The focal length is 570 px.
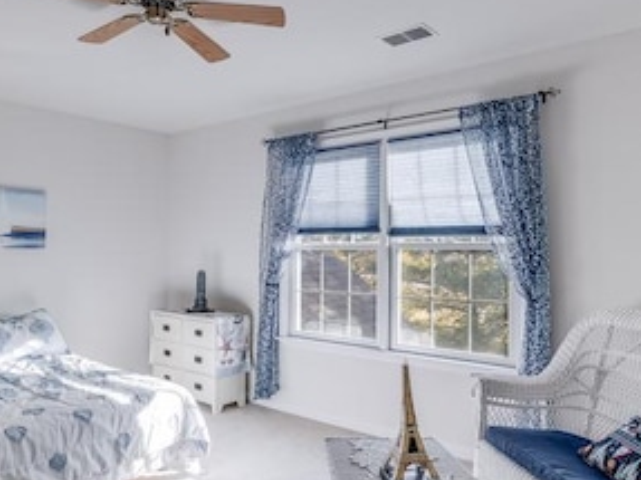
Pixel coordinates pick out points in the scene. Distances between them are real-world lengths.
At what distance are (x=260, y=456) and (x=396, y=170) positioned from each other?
2132 mm

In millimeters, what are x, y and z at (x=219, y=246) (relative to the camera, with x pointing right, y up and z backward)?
(-917, -46, -5199)

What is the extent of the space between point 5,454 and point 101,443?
0.46 m

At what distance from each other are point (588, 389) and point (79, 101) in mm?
4092

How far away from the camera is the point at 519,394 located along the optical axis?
9.44 feet

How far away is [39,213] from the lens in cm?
468

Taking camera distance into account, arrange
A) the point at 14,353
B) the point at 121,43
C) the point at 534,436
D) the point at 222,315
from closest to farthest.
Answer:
the point at 534,436
the point at 121,43
the point at 14,353
the point at 222,315

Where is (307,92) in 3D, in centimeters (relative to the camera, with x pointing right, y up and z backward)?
(-10, 113, -426)

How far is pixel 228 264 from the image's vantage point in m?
5.13

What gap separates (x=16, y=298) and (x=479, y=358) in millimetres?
3588

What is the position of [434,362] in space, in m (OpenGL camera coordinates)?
(0.75, -0.80, -3.81)

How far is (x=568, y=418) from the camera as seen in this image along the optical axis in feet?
9.63

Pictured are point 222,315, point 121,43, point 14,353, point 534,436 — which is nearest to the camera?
point 534,436

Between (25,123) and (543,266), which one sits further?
(25,123)

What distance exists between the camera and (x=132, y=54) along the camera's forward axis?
3.43 m

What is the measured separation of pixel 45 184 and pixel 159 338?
64.0 inches

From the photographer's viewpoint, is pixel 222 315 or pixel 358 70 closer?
pixel 358 70

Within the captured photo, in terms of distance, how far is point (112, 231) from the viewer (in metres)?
5.22

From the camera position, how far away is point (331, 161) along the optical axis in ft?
14.5

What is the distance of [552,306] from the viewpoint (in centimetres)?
333

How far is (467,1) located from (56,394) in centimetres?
299

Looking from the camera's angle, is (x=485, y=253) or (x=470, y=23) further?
(x=485, y=253)

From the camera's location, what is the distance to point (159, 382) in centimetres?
346
